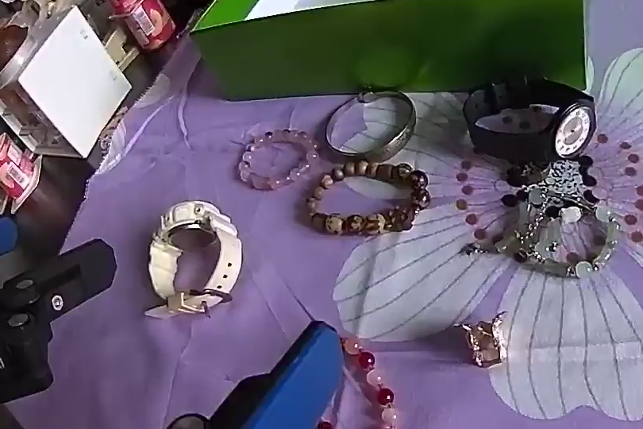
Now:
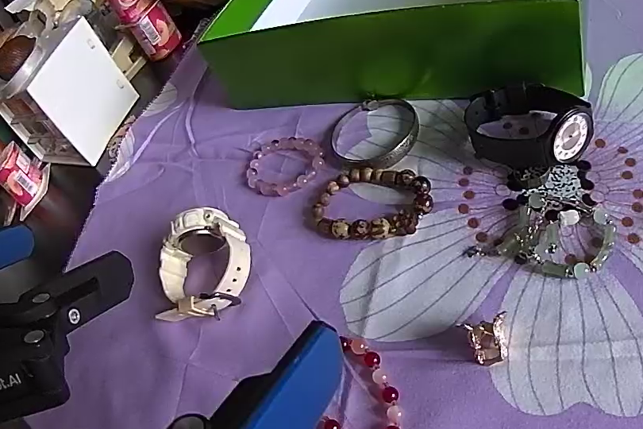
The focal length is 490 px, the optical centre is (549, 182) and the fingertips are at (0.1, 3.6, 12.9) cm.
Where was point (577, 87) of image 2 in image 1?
[579, 81]
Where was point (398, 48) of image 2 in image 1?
[396, 38]
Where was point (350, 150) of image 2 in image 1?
[345, 143]
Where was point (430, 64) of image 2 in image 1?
[429, 56]
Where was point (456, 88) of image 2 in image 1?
[455, 80]
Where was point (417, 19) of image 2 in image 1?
[415, 9]
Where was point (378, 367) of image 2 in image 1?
[372, 368]
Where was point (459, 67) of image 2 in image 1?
[458, 59]
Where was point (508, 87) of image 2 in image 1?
[509, 80]
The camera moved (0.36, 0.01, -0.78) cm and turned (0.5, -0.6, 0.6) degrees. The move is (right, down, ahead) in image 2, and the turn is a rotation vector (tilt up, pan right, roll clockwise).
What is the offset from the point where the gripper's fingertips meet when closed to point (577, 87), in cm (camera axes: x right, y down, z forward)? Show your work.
Same point in image 1: (579, 81)
Lens distortion: small
Corrected for the turn = (579, 81) rotated by (-0.5, 0.6, -0.6) degrees = (583, 85)
Shift in x = 583 - 577 = 6 px, too small to triangulate
Estimated depth ≈ 29.3 cm
Right of the camera = (x - centre x) × depth / focal length = (577 - 549) × 29.3 / 490 = 1.7 cm
Down from the camera = (y - centre y) × depth / focal length = (87 - 182) × 29.3 / 490 = -5.7 cm
Offset = (right, down, depth) - fingertips = (1.7, -5.7, 29.3) - (0.1, 3.6, 12.9) = (1.6, -9.3, 16.4) cm
If I closed now, would that point be between the fingertips? no
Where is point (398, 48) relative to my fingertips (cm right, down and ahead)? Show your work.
Same point in image 1: (396, 38)
Lens distortion: too large to triangulate
Estimated depth ≈ 27.5 cm
Right of the camera ≈ -9.0 cm
Down from the camera ≈ -8.0 cm
Offset = (right, down, depth) - fingertips = (-9.0, -8.0, 27.5) - (0.1, 3.6, 12.9) = (-9.1, -11.6, 14.6) cm
If I closed now, would that point be between the fingertips? no
